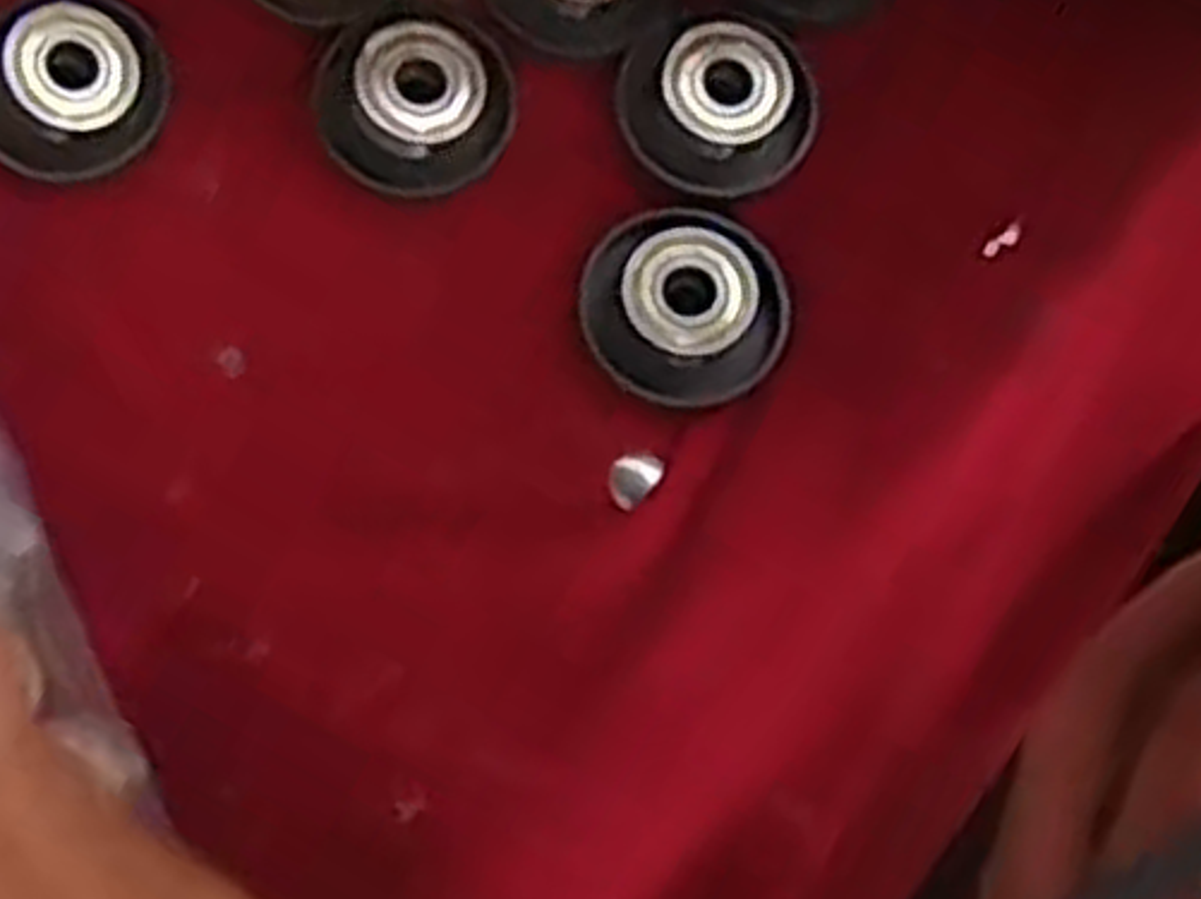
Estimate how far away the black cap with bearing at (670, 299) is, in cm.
27.4
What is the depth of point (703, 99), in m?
0.28
